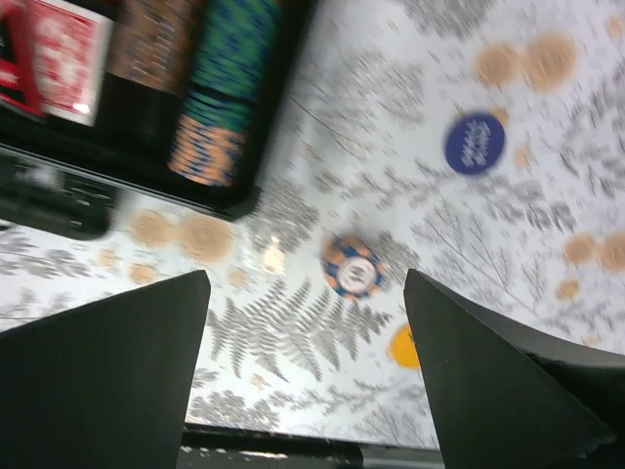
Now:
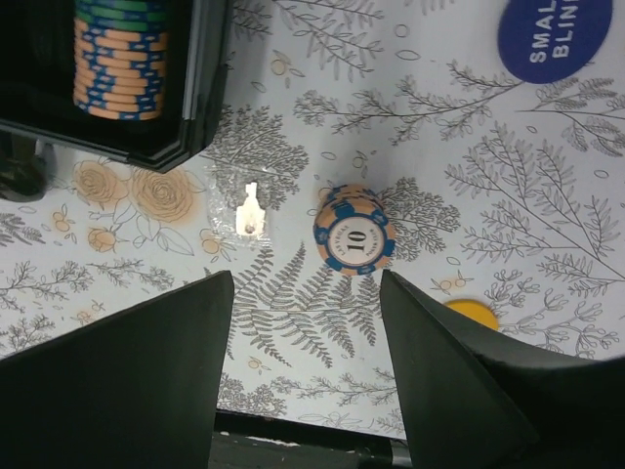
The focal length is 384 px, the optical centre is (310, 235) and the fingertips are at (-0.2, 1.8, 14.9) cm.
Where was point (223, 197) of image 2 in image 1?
[252, 242]
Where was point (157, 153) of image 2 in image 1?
[229, 208]
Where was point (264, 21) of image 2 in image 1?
[299, 123]
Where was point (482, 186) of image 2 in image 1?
[434, 238]
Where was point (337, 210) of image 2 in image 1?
[344, 252]
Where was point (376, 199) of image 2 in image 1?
[367, 246]
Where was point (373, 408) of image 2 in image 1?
[350, 415]
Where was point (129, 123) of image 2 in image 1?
[213, 187]
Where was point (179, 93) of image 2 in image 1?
[252, 171]
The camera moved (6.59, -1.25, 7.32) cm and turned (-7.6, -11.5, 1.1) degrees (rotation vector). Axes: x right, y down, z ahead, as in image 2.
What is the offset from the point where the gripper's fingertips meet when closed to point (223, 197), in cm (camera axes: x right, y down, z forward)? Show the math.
Match in image 1: (252, 242)
Lens distortion: small
Corrected for the turn = (252, 242) rotated by (7.6, 11.5, -1.1) degrees = (329, 191)
Disparity in x = 329 - 223 = 106 px
Pixels from centre = 329 - 310 = 19 px
Depth = (focal length · move right - pixels from centre · move ahead) / disparity = (384 · 6.59 - 19 · 7.32) / 106 = (2530.56 - 139.08) / 106 = 2391.48 / 106 = 22.6 cm
Right of the camera = (x - centre x) · depth / focal length = (223 - 310) · 22.6 / 384 = -5.1 cm
Down from the camera = (y - centre y) · depth / focal length = (197 - 235) · 22.6 / 384 = -2.2 cm
From the fingertips = (right, down, depth) - fingertips = (-5.1, -2.2, 22.6) - (-0.2, 1.8, 14.9) = (-4.9, -4.0, 7.7) cm
Would closing now pinch that exact spot? no
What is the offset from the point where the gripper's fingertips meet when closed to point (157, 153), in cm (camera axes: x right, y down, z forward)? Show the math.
Match in image 1: (229, 208)
Lens distortion: small
Corrected for the turn = (229, 208) rotated by (7.6, 11.5, -1.1) degrees = (306, 158)
Disparity in x = 306 - 157 = 149 px
Pixels from centre = 306 - 310 = -4 px
Depth = (focal length · move right - pixels from centre · move ahead) / disparity = (384 · 6.59 - (-4) · 7.32) / 149 = (2530.56 - (-29.28)) / 149 = 2559.84 / 149 = 17.2 cm
Right of the camera = (x - centre x) · depth / focal length = (157 - 310) · 17.2 / 384 = -6.9 cm
Down from the camera = (y - centre y) · depth / focal length = (153 - 235) · 17.2 / 384 = -3.7 cm
From the fingertips = (right, down, depth) - fingertips = (-6.9, -3.7, 17.2) - (-0.2, 1.8, 14.9) = (-6.7, -5.5, 2.3) cm
Would closing now pinch that exact spot? no
